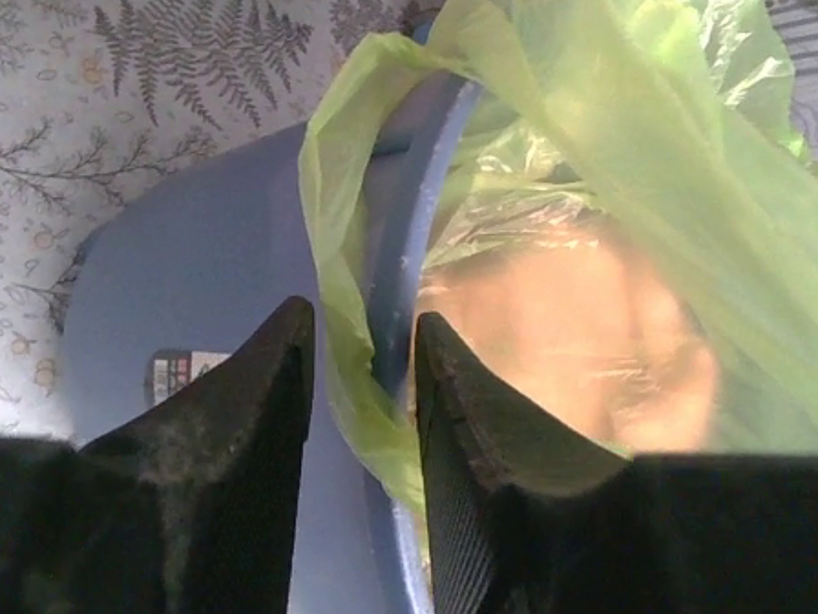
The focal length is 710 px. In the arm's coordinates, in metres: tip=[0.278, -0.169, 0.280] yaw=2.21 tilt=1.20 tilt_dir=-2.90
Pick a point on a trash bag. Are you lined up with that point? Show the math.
Trash bag: at (632, 64)
Going straight down, the gripper lands at: (362, 318)
Gap right in the image ≈ 0.027 m
Gap up in the image ≈ 0.051 m
Image right, in the arm's axes = (cos(yaw), sin(yaw)) = (cos(2.21), sin(2.21)) = (-0.597, 0.803)
Image up, in the arm's axes = (-sin(yaw), cos(yaw)) = (-0.803, -0.597)
Move = gap right × image right + gap up × image up = 0.027 × (-0.597, 0.803) + 0.051 × (-0.803, -0.597) = (-0.057, -0.009) m
Target = tip + move = (0.278, -0.169) + (-0.057, -0.009) = (0.221, -0.178) m
Length of the move = √((-0.057)² + (-0.009)²) = 0.058 m
Lined up (within 0.02 m)? 0.058 ≥ 0.02, so no
